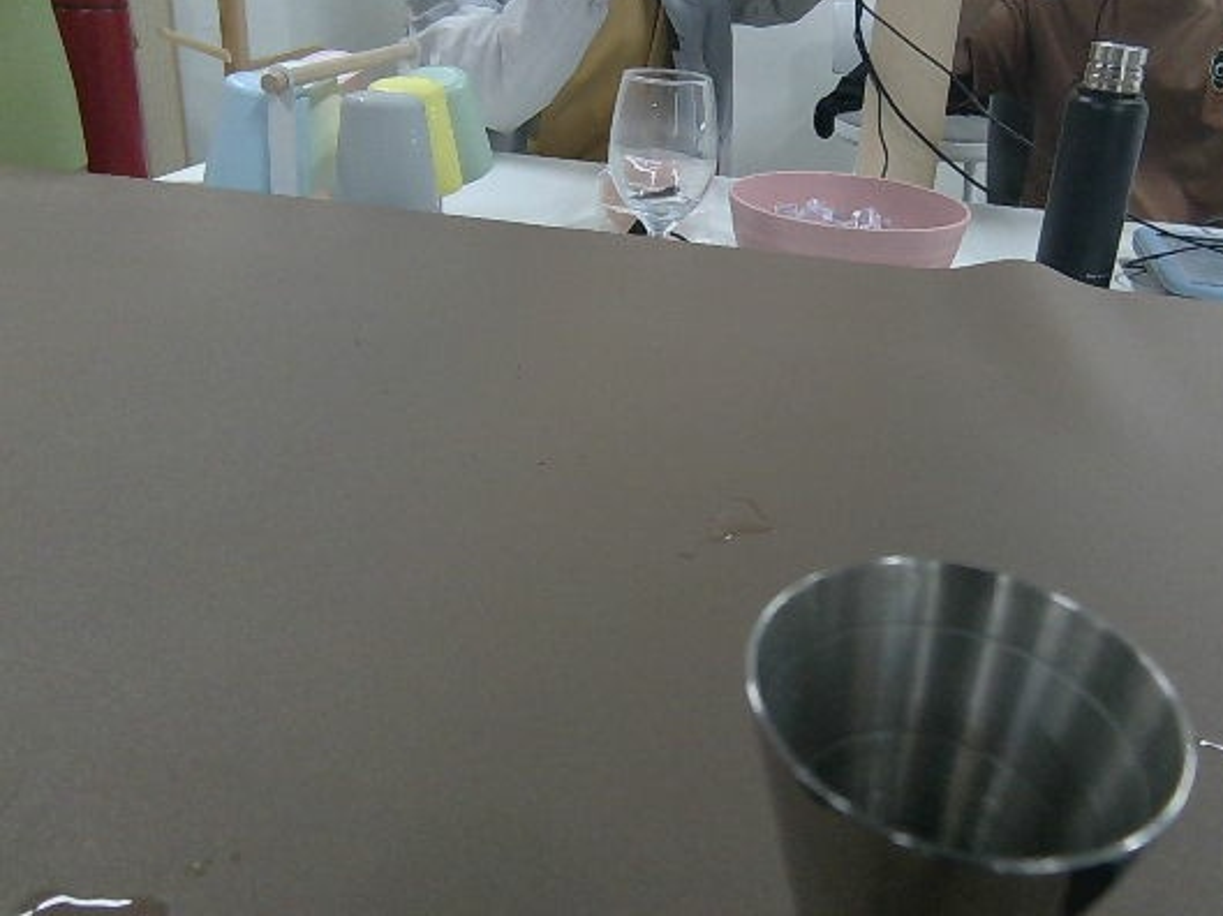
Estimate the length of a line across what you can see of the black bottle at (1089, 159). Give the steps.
Actual span ≈ 6.7 cm
Endpoints: (1057, 153), (1134, 169)
Apparent span = √((1134 − 1057)² + (169 − 153)²) = 79 px
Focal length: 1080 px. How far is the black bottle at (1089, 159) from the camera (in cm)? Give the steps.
Depth = focal length × actual span / apparent span = 1080 × 6.7 / 79 = 91.6 cm
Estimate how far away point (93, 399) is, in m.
0.41
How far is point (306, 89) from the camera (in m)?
0.79
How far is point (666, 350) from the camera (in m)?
0.51
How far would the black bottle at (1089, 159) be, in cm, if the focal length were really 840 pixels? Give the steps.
Depth = focal length × actual span / apparent span = 840 × 6.7 / 79 = 71.2 cm
